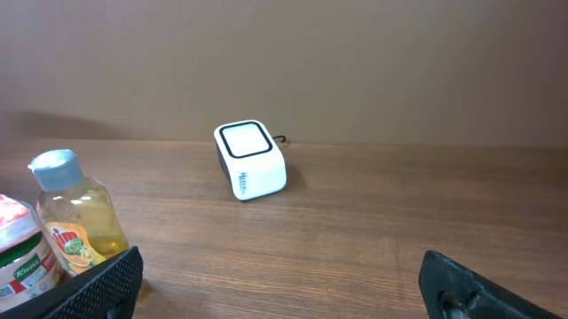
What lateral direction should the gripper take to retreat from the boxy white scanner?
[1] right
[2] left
1
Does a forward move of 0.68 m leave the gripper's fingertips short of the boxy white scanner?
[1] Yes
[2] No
2
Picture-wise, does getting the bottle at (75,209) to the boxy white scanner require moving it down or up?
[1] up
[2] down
1
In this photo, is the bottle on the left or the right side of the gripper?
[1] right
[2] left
2
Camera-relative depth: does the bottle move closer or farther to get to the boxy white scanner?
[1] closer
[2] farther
2
